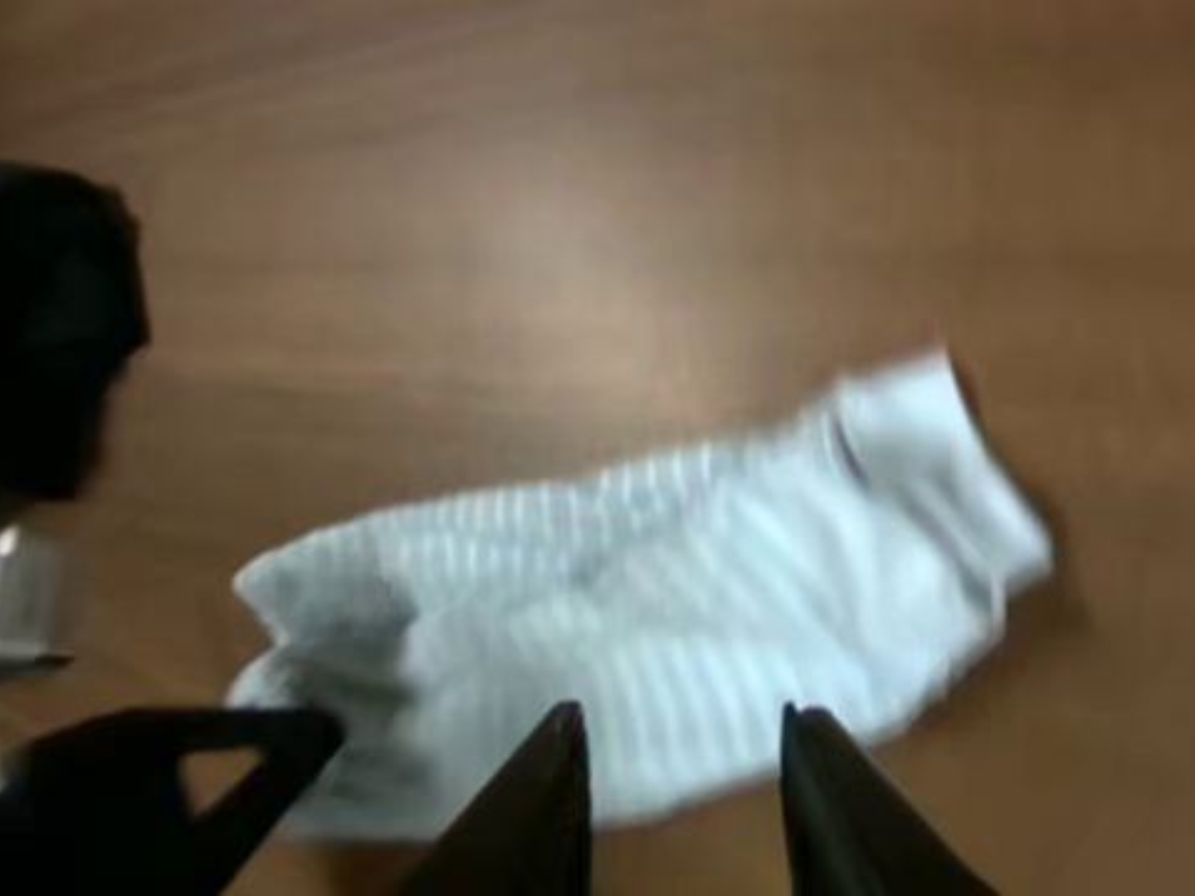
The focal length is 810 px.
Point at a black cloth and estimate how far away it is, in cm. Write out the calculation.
Location: (28, 282)
Edge pixels: (32, 168), (32, 496)
Span in pixels = 496 - 168 = 328 px
Physical span: about 16.2 cm
Distance = focal length * physical span / span in pixels = 810 * 16.2 / 328 = 40.0 cm
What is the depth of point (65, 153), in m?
0.429
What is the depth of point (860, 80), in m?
0.241
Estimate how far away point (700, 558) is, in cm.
25.9
